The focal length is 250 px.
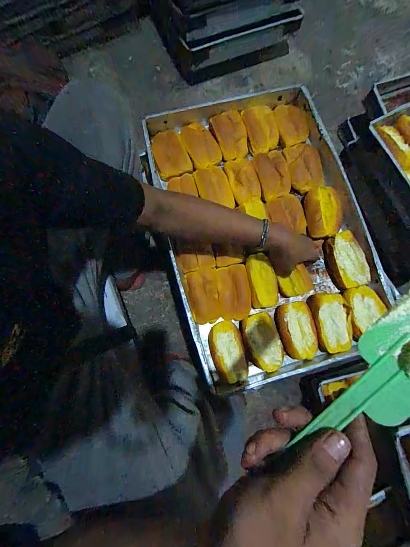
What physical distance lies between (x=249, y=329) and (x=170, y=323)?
1.012ft

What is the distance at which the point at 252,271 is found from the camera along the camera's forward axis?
53.5 centimetres

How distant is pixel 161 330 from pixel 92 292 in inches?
12.43

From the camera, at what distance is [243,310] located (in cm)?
52.6

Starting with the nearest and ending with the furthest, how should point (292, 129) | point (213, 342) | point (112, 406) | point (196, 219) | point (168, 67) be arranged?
point (112, 406)
point (196, 219)
point (213, 342)
point (292, 129)
point (168, 67)

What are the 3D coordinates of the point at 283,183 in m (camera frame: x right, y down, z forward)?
(0.185, -0.211, 0.576)

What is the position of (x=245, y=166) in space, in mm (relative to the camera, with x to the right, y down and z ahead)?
(98, -259, 591)

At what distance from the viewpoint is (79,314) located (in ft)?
1.41

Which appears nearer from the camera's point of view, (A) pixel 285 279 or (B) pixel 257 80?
(A) pixel 285 279

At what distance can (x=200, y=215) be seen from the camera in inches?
16.48

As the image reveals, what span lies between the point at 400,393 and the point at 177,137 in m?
0.63

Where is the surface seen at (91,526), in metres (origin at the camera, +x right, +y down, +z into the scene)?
(-0.118, 0.263, 0.255)

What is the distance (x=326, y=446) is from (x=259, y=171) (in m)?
0.56

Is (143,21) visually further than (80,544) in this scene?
Yes

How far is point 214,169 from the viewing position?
23.24 inches

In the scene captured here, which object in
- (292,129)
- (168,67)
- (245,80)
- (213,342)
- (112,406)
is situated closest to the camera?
(112,406)

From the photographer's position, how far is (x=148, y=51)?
0.84 meters

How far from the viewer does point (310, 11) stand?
83.6 centimetres

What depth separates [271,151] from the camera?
59.9cm

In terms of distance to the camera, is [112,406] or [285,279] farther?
[285,279]

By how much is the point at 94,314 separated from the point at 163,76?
3.079ft

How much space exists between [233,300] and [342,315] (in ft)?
0.74

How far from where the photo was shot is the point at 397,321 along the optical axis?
16.5cm
